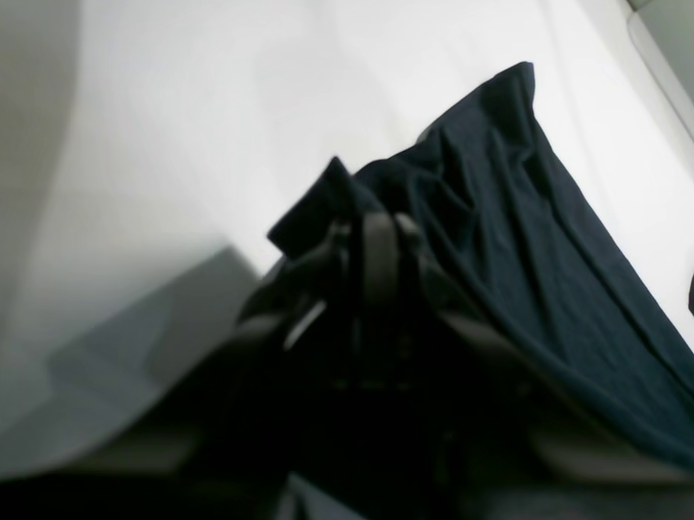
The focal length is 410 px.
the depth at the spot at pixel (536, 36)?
Its depth is about 39.7 cm.

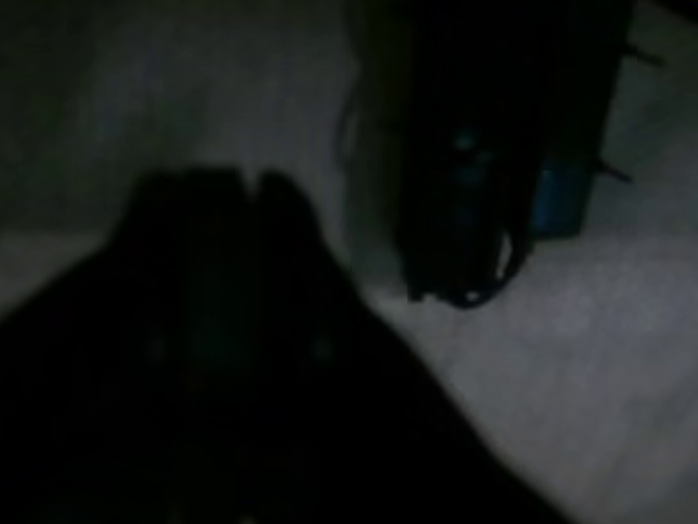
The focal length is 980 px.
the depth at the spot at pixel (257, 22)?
Its depth is about 60.9 cm.

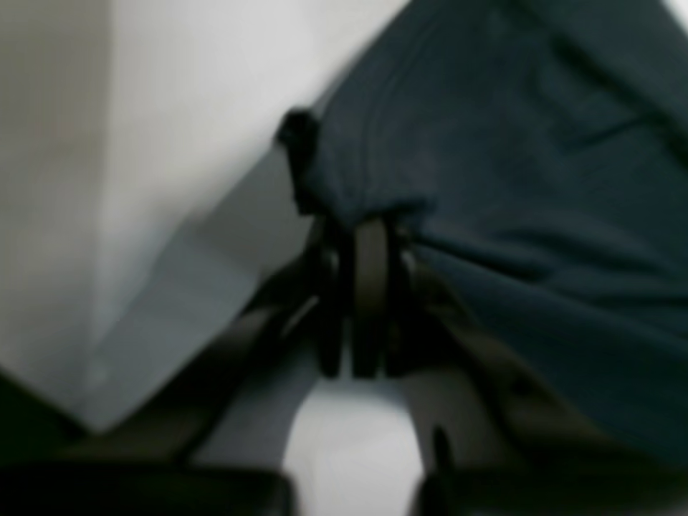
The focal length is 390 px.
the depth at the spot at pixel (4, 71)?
Its depth is about 17.0 cm.

